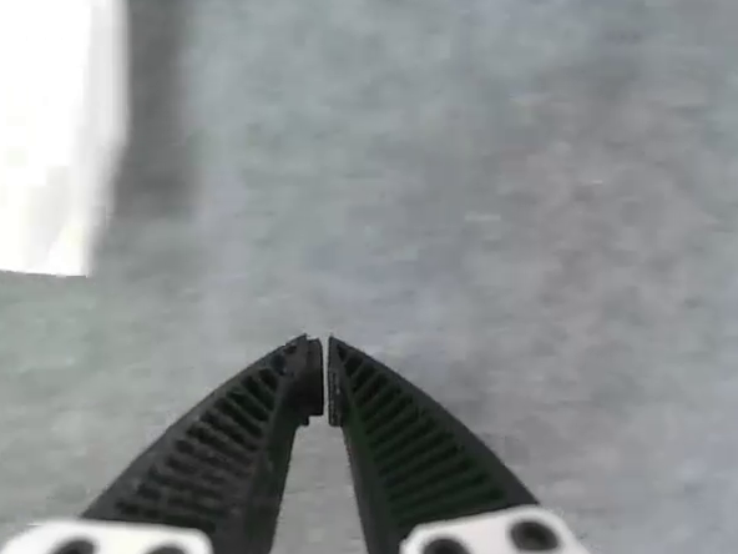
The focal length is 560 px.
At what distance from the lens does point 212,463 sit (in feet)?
0.304

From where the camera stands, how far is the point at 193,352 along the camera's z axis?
172mm

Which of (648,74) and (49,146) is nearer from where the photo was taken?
(49,146)

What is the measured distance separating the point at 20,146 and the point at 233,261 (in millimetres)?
64

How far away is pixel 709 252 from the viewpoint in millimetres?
196

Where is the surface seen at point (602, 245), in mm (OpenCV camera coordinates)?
(77, -10, 189)

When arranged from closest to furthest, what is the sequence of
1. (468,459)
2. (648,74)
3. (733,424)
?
(468,459) < (648,74) < (733,424)

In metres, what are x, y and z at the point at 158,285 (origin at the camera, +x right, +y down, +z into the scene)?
(-0.062, 0.002, 0.166)

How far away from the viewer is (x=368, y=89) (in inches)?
6.46

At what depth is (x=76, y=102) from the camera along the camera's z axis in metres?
0.151

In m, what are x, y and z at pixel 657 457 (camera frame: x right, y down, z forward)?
(0.106, 0.066, 0.211)

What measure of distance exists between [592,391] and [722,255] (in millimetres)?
64

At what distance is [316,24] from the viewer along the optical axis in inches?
6.21

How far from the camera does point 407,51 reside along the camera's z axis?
164 millimetres

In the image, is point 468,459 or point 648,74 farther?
point 648,74

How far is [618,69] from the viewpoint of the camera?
176 mm

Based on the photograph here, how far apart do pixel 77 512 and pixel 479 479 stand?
0.146 m

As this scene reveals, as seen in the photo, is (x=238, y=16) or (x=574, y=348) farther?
(x=574, y=348)

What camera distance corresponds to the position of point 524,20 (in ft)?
0.551

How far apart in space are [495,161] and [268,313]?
84 mm

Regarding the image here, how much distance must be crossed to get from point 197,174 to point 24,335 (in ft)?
0.226

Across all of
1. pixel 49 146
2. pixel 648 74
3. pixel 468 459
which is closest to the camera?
pixel 468 459
